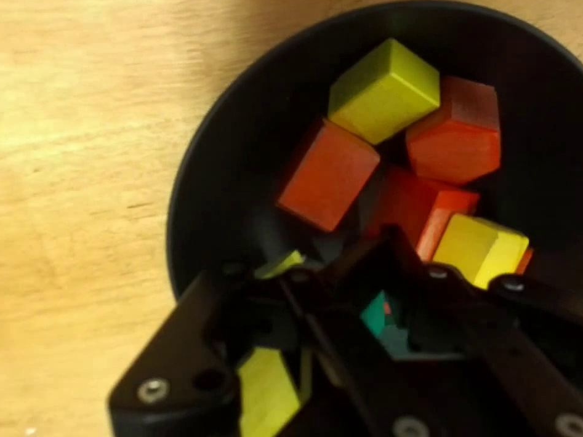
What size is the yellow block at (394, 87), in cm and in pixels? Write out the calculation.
Real size ≈ 4.0 cm
Edge pixels: (344, 127), (426, 62)
Apparent size = √((426 - 344)² + (127 - 62)²) = 105 px
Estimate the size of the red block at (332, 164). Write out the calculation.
Real size ≈ 4.1 cm
Edge pixels: (302, 219), (350, 133)
Apparent size = √((350 - 302)² + (219 - 133)²) = 98 px
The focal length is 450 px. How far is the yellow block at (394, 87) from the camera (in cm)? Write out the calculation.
Depth = focal length · real size / apparent size = 450 · 4.0 / 105 = 17.1 cm
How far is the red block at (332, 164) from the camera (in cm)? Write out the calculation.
Depth = focal length · real size / apparent size = 450 · 4.1 / 98 = 18.8 cm
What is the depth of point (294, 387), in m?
0.118
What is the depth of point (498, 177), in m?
0.211
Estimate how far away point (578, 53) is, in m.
0.210
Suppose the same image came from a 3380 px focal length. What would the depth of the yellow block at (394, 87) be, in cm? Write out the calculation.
Depth = focal length · real size / apparent size = 3380 · 4.0 / 105 = 128.8 cm
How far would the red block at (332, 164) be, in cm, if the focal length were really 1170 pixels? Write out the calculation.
Depth = focal length · real size / apparent size = 1170 · 4.1 / 98 = 48.9 cm
